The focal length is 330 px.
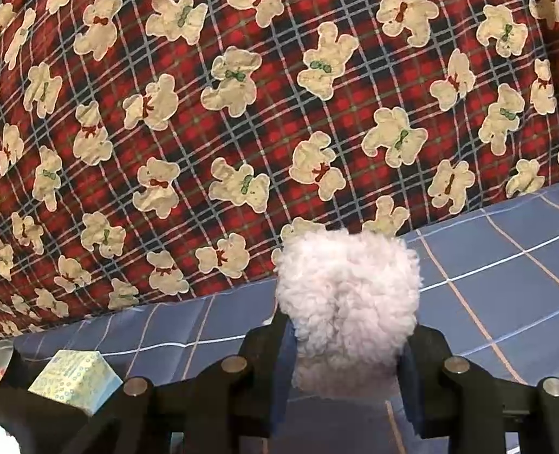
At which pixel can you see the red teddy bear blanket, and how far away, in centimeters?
(257, 59), 32.5 centimeters

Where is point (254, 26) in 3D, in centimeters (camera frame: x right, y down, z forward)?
(-3.5, -21.1, 30.9)

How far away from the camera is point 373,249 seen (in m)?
0.096

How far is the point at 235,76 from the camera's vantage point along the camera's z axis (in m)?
0.331

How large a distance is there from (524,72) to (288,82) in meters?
0.298

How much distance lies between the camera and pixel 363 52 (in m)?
0.318

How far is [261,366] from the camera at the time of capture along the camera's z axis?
3.28 inches

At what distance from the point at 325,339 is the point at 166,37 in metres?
0.352

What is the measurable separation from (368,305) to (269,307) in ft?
0.934

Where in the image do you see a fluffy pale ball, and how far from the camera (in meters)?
[348,308], 0.092 meters

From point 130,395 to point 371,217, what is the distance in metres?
0.363

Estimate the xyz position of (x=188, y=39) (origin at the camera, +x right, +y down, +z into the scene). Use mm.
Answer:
(-107, -200, 312)

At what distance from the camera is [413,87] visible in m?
0.325

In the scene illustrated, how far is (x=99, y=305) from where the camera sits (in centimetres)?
46.2

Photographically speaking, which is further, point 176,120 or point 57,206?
point 57,206

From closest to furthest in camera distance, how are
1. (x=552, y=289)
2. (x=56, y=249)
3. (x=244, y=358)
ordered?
(x=244, y=358), (x=552, y=289), (x=56, y=249)

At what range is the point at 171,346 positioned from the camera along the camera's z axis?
0.352 meters

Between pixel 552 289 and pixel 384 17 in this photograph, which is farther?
pixel 384 17

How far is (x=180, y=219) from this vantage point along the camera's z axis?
1.311ft
